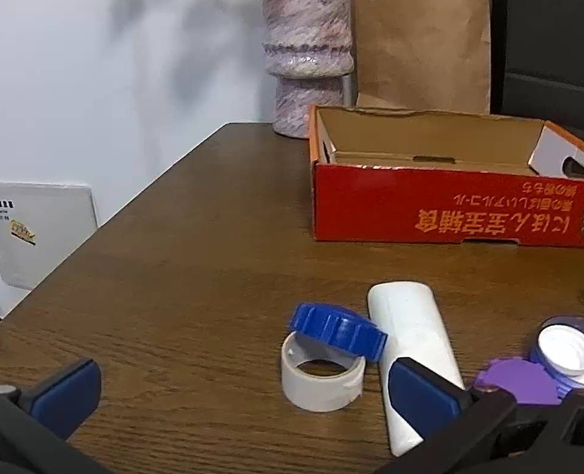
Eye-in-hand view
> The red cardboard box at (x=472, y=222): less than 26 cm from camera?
Nope
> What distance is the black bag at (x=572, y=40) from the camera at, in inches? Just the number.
19.6
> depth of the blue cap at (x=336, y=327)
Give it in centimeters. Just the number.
22.4
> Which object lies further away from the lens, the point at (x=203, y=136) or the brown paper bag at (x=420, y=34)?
point at (x=203, y=136)
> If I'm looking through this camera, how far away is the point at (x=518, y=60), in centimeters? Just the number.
53.4
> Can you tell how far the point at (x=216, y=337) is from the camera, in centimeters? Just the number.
27.9
